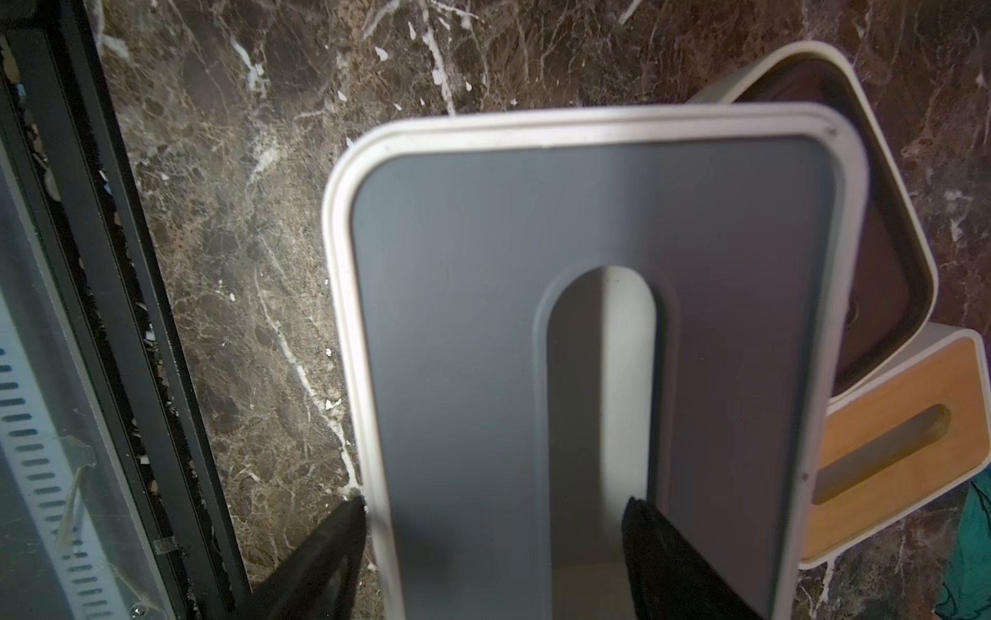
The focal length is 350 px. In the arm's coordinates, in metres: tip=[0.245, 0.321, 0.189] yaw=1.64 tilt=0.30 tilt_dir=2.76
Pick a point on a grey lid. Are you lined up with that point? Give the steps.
Grey lid: pixel (456, 321)
Spot straight below the gripper: (492, 517)
Offset right in the image ≈ -0.009 m
Offset up in the image ≈ 0.053 m
Image right, in the arm's axes = (cos(yaw), sin(yaw)) = (cos(1.64), sin(1.64)) = (-0.069, 0.998)
Image up, in the arm's axes = (-sin(yaw), cos(yaw)) = (-0.998, -0.069)
Move = offset right × image right + offset up × image up = -0.009 × (-0.069, 0.998) + 0.053 × (-0.998, -0.069) = (-0.052, -0.013) m
Goal = tip + move = (0.245, 0.321) + (-0.052, -0.013) = (0.193, 0.308) m
Length of the move = √((-0.052)² + (-0.013)²) = 0.054 m
Lined up (within 0.02 m)? 0.054 ≥ 0.02, so no
